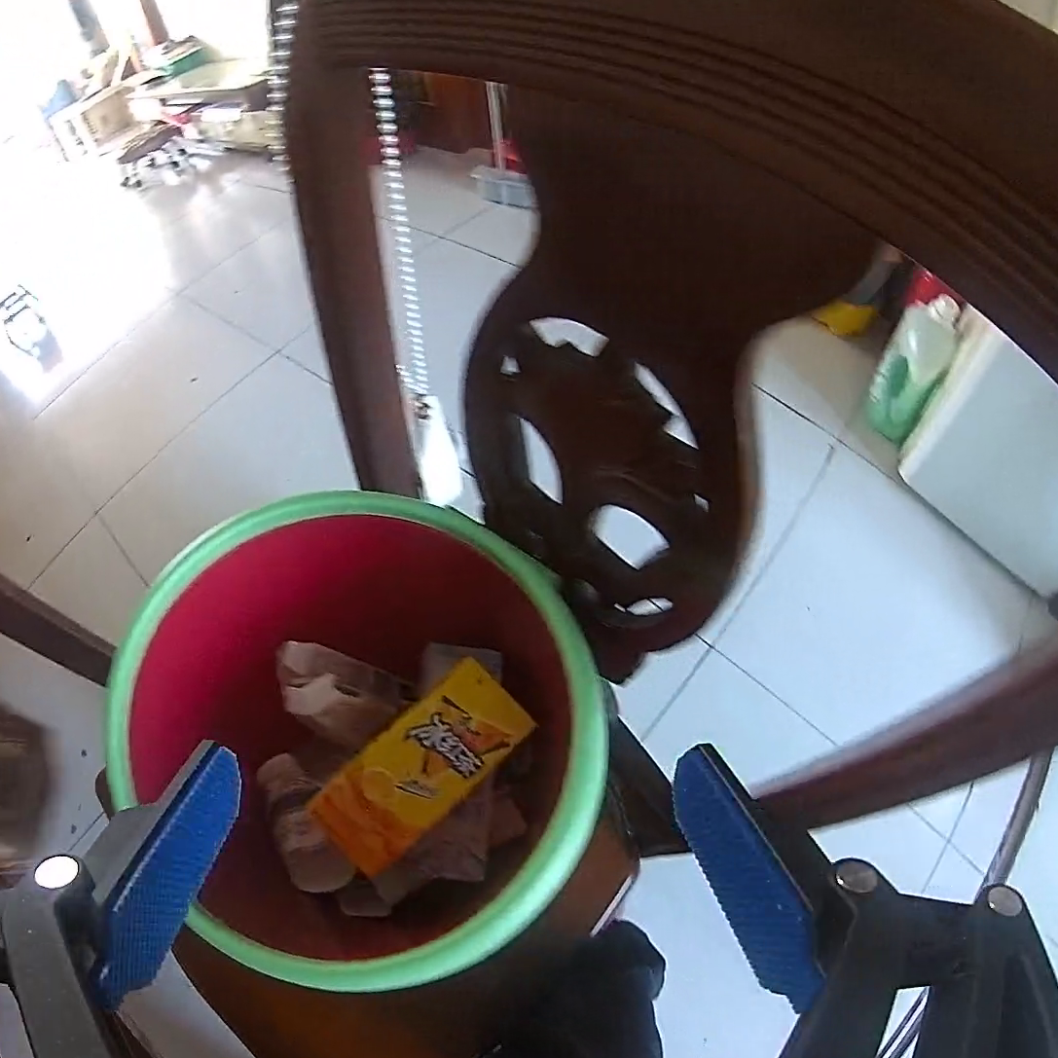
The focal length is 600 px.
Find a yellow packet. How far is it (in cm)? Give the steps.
Pixel: (434, 754)
Endpoints: (386, 729), (455, 805)
Apparent size = sqrt((455 - 386)**2 + (805 - 729)**2) = 103 px
True size ~ 5.9 cm
Depth = focal length * true size / apparent size = 600 * 5.9 / 103 = 34.4 cm
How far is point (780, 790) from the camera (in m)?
0.231
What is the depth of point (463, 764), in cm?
33.5
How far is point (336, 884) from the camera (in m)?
0.354
